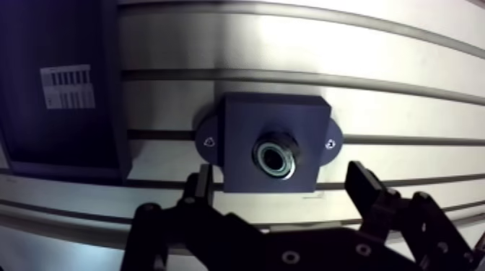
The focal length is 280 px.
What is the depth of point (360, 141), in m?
0.228
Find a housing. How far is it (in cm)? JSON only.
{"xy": [242, 119], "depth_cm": 18.8}
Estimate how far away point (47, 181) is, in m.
0.242
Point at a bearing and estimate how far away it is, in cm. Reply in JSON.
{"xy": [276, 156], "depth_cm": 19.5}
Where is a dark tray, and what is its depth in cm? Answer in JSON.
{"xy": [57, 137], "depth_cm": 20.9}
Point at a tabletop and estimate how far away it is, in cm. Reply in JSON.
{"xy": [404, 94], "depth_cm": 20.7}
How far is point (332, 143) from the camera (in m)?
0.217
